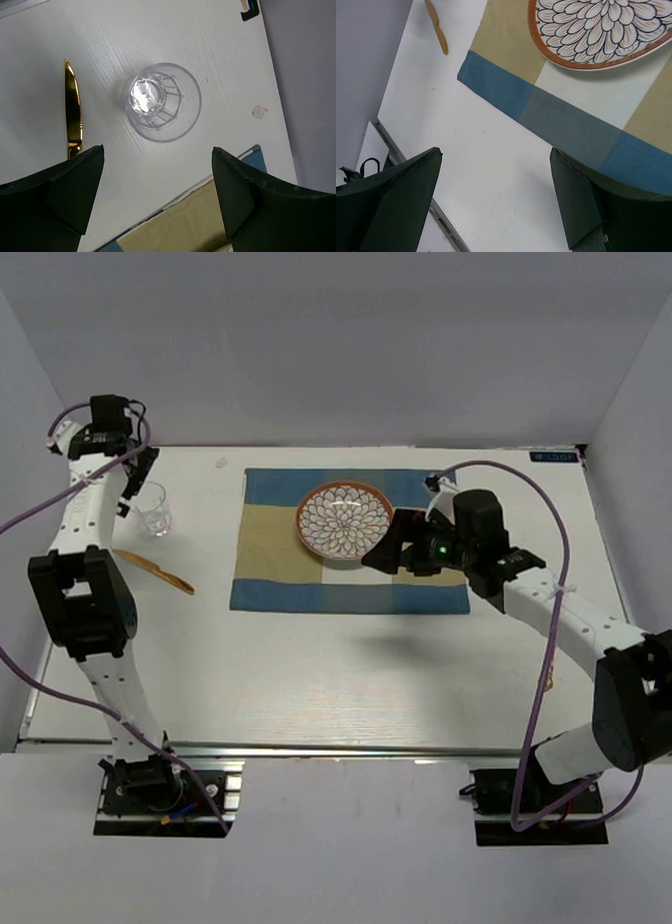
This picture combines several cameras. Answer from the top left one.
Does the knife at (73, 110) lie closer than 25 cm to the tips of the claw? Return a boolean.
Answer: True
